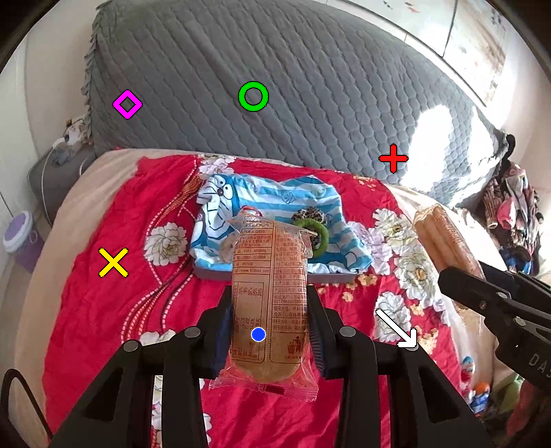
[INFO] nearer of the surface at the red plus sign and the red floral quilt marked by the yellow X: the red floral quilt marked by the yellow X
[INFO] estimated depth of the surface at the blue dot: 9.2cm
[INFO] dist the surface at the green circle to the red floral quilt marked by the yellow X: 57.7cm
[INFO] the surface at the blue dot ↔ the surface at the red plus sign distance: 87.6cm
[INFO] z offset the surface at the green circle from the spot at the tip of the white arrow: 48.6cm
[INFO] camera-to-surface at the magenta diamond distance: 47.4cm
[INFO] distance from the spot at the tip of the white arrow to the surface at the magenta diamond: 81.1cm
